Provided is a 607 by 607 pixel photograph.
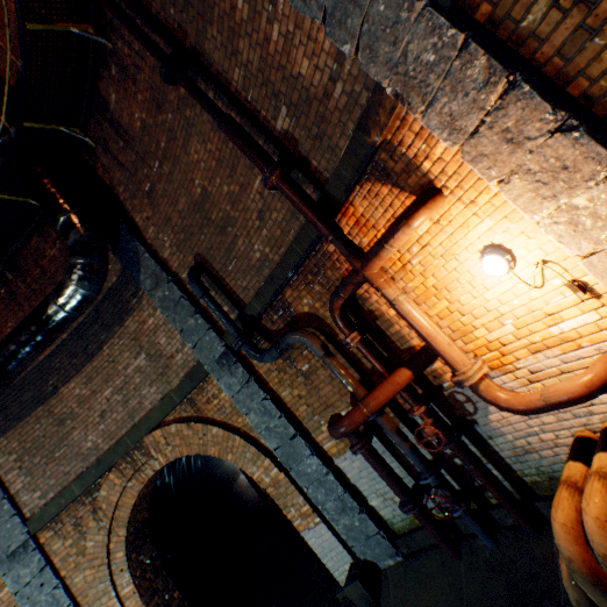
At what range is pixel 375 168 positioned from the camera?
3747mm

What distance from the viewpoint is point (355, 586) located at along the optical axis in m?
5.86

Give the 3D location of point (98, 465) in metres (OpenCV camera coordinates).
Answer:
(-4.11, 3.23, 7.33)

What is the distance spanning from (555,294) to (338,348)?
2.86 m

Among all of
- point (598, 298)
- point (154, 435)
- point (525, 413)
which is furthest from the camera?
point (154, 435)

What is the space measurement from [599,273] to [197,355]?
5.79m

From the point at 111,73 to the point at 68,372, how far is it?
5865 millimetres

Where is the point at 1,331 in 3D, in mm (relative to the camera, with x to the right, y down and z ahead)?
(-6647, 622, 7851)

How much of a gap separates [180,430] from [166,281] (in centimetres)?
286

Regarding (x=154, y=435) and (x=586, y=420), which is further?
(x=154, y=435)

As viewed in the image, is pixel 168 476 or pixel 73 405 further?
pixel 168 476

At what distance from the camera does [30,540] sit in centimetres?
693

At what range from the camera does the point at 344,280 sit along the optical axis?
4370mm

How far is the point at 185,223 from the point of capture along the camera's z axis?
631 cm

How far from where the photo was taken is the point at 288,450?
6345mm

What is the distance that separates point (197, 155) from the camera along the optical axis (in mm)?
5551

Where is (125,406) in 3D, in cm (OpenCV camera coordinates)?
(-366, 209, 748)

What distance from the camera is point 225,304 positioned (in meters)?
6.43

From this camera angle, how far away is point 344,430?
178 inches

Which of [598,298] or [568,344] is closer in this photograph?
[598,298]

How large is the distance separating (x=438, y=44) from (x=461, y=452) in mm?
4210

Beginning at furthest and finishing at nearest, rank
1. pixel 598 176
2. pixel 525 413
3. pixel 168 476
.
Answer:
pixel 168 476 > pixel 525 413 > pixel 598 176

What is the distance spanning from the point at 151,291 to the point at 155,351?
4.15ft
